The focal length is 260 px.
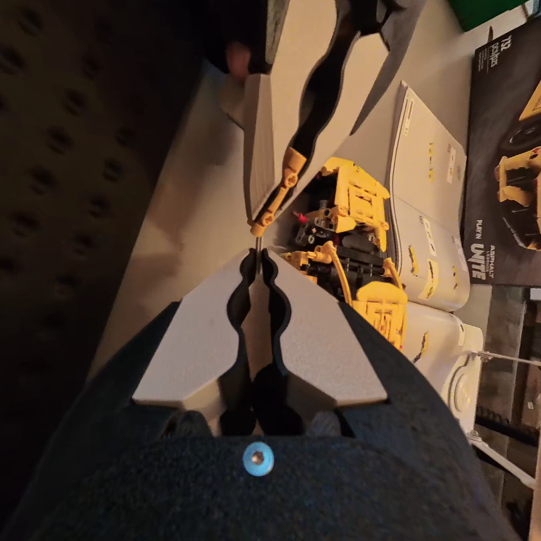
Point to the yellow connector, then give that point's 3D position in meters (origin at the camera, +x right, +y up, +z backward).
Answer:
(288,185), at (0.008, 0.043, -0.136)

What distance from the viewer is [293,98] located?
117 mm

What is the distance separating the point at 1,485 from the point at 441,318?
0.421m

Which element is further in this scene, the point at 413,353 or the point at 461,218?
the point at 461,218

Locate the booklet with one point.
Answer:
(428, 188)

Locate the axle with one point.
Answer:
(259,255)

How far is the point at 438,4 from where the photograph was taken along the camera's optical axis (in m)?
0.384

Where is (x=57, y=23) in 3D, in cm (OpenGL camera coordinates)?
(-10.0, 11.4, -12.2)

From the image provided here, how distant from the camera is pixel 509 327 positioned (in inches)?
107.96

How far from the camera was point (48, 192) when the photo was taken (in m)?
0.120

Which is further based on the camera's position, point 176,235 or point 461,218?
point 461,218

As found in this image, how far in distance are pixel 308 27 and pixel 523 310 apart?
158.61 inches

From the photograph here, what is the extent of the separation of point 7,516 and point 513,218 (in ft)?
1.915

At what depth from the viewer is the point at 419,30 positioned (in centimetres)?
35.9

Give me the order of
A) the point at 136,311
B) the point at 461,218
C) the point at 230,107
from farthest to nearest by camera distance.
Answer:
the point at 461,218 > the point at 136,311 > the point at 230,107

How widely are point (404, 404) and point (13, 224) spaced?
164 millimetres

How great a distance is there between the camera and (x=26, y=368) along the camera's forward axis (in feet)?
0.383

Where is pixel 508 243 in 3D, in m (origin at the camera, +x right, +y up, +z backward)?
(0.347, 0.037, -0.395)

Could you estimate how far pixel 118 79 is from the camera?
0.454 feet

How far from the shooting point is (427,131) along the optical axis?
36.2cm
